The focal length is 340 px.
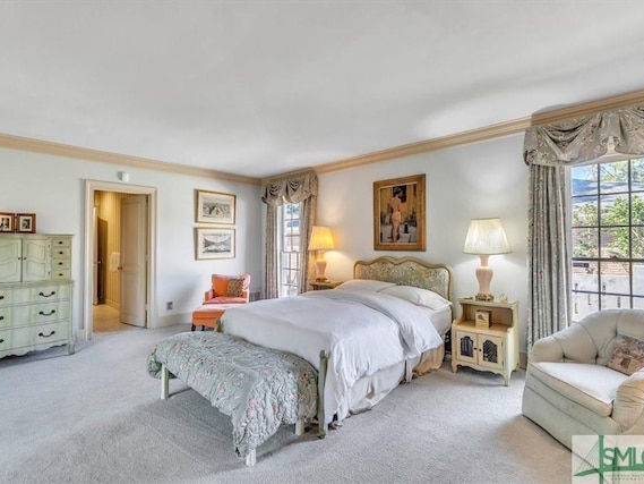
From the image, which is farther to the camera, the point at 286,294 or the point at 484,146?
the point at 286,294

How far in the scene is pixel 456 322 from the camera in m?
3.59

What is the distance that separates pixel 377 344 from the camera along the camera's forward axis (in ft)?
9.02

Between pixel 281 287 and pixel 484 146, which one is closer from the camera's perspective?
pixel 484 146

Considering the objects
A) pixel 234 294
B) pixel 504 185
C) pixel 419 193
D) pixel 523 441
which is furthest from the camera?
pixel 234 294

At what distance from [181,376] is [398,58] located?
2.80 meters

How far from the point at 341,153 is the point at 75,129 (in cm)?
317

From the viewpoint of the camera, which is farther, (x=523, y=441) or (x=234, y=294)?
(x=234, y=294)

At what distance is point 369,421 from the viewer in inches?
100

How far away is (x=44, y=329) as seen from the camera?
3.87 m

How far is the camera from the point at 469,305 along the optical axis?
148 inches

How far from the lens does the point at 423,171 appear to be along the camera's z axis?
4277 mm

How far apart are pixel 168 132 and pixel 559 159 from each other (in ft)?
13.4

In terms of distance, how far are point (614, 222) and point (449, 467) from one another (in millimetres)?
2685

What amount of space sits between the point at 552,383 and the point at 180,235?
5.16 meters

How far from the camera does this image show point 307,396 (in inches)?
90.1

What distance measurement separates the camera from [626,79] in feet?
8.60

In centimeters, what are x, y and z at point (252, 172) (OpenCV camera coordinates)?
(-122, -122, 600)

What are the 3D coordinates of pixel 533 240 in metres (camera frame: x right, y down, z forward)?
(2.10, -0.01, 3.33)

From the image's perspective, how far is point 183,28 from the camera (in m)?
2.04

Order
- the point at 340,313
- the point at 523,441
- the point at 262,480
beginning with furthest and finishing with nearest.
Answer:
the point at 340,313 > the point at 523,441 > the point at 262,480

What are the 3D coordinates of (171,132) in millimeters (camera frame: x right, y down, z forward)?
(-1709, -1249, 3871)

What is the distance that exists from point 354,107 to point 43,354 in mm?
4518
